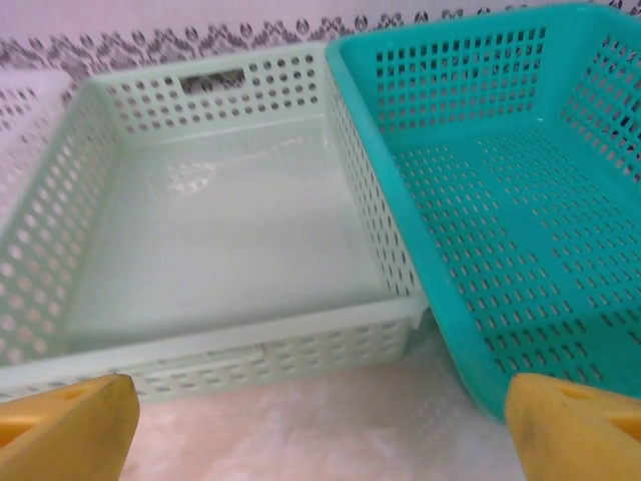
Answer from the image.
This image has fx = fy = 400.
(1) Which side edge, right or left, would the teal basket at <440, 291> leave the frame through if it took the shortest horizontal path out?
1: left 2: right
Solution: 2
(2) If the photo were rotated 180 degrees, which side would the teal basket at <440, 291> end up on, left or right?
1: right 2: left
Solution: 2
